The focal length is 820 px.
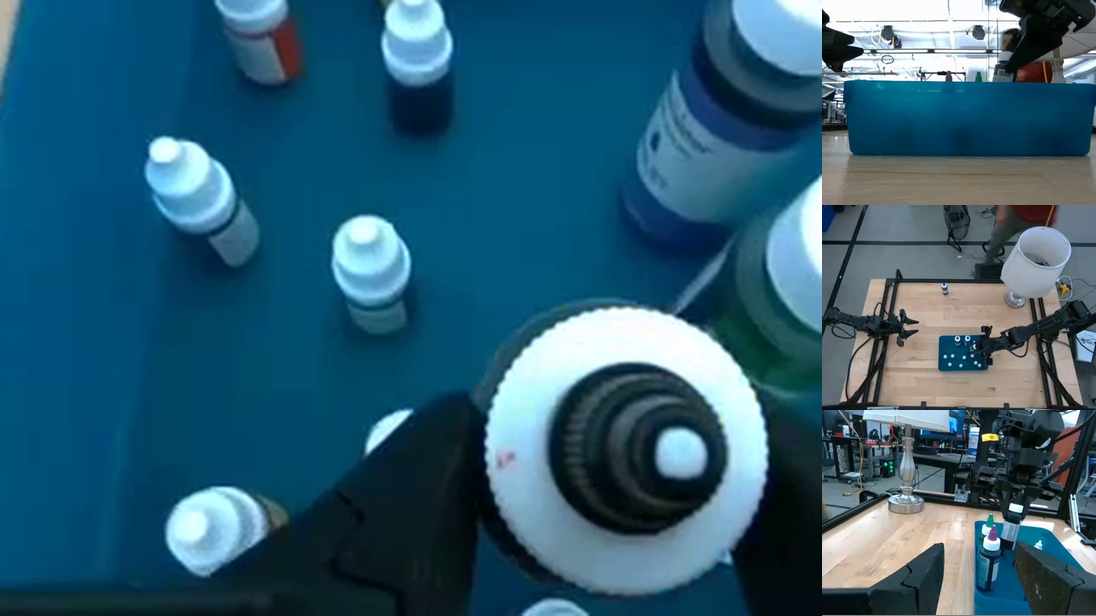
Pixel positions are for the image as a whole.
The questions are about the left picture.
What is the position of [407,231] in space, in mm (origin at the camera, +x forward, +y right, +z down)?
(232, 0, -21)

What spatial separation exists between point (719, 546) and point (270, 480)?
0.493 feet

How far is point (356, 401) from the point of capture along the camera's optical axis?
0.216 m

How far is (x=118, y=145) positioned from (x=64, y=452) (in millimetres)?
74

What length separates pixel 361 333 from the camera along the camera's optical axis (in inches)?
8.75

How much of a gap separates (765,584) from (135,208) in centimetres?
18.1

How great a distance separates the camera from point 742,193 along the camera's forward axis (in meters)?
0.190

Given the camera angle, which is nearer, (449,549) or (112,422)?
(449,549)

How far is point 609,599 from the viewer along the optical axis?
19.8 centimetres

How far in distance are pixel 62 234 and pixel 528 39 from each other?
14.6 centimetres

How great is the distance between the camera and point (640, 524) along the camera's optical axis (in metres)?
0.072

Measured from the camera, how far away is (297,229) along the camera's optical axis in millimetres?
233

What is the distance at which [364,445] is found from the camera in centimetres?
21.3

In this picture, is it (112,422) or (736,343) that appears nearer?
(736,343)

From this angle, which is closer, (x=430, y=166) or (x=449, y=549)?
(x=449, y=549)

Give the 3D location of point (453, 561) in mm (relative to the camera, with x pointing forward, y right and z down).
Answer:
(79, 4, 24)

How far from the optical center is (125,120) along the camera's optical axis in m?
0.213

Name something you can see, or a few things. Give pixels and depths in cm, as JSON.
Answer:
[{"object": "food coloring bottles", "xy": [257, 18], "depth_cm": 22.1}]
